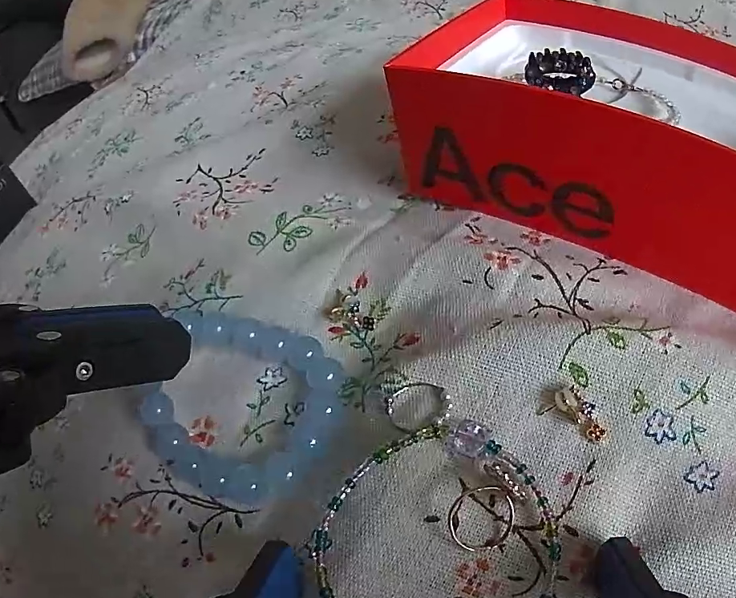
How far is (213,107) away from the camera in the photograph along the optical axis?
1.014 ft

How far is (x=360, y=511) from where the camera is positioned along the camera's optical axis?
115mm

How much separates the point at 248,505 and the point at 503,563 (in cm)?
7.5

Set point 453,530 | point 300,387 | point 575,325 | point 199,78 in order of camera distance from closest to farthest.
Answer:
point 453,530, point 575,325, point 300,387, point 199,78

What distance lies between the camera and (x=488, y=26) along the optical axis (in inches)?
7.34

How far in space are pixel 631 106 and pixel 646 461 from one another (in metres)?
0.124

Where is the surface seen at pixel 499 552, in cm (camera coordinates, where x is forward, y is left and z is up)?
(10.1, -3.0, -5.8)

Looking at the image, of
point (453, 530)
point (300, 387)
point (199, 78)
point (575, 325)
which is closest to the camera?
point (453, 530)

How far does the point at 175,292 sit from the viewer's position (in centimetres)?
19.7

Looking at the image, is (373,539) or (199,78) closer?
(373,539)

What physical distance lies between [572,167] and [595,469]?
0.288 ft

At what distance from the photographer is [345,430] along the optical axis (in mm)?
137

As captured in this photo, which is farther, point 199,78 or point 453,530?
point 199,78

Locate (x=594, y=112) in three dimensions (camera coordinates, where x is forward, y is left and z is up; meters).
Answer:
(0.118, -0.057, 0.054)

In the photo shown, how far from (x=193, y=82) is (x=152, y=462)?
12.36 inches

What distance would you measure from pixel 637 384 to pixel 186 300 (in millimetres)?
166

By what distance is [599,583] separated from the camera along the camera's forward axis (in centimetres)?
8.9

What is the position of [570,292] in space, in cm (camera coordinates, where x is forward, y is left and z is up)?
(14.2, -6.1, 0.4)

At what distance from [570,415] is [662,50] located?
0.158 m

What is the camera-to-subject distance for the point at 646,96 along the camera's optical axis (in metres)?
0.153

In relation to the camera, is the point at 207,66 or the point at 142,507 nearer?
the point at 142,507

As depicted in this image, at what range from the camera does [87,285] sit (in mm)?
222

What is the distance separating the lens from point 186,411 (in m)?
0.159
